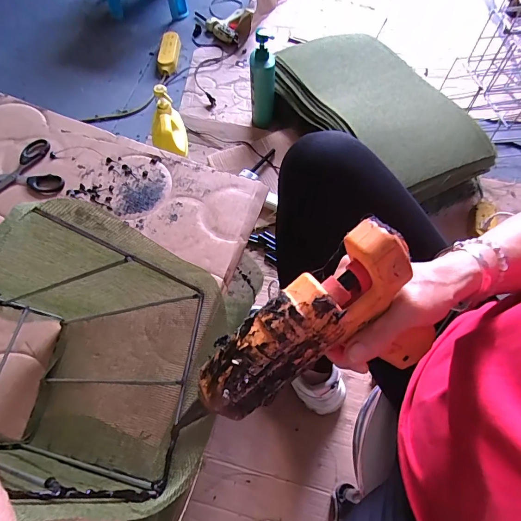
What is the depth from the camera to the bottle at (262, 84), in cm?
98.8
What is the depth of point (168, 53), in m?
1.210
